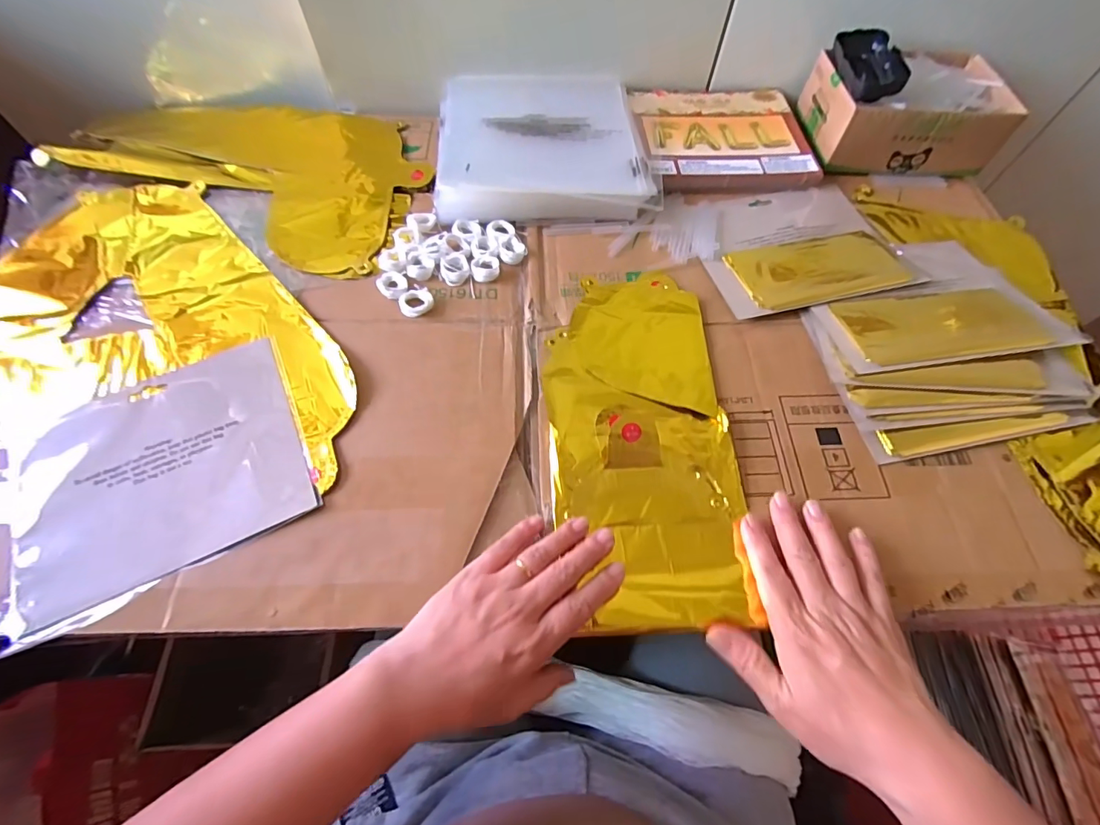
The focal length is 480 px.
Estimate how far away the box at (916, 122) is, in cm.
53.2
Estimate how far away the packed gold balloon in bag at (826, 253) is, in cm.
47.3
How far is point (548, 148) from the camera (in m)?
0.52
